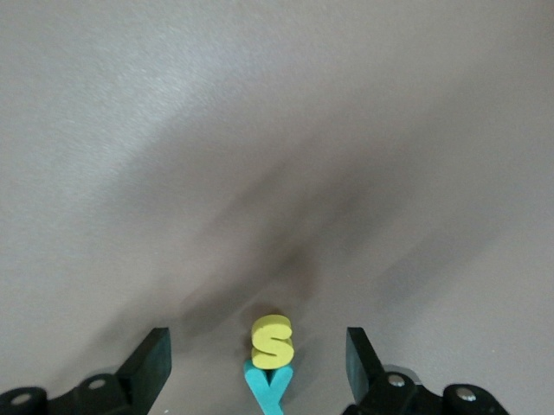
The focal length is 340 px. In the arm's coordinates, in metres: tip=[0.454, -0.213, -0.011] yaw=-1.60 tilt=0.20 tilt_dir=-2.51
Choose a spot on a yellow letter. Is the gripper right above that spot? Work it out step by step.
Yellow letter: pixel (272, 332)
Going straight down, the gripper lands at: (258, 338)
Error right in the picture ≈ 0.007 m
Error up in the picture ≈ 0.008 m
Picture right, in the arm's axes = (cos(yaw), sin(yaw)) = (cos(-1.60), sin(-1.60)) = (-0.029, -1.000)
Picture up, in the arm's axes = (-sin(yaw), cos(yaw)) = (1.000, -0.029)
Move = error right × picture right + error up × picture up = 0.007 × (-0.029, -1.000) + 0.008 × (1.000, -0.029) = (0.008, -0.007) m
New position = tip + move = (0.454, -0.213) + (0.008, -0.007) = (0.462, -0.220) m
Distance to move = √(0.008² + (-0.007)²) = 0.011 m
Lined up (within 0.02 m)? 0.011 < 0.02, so yes
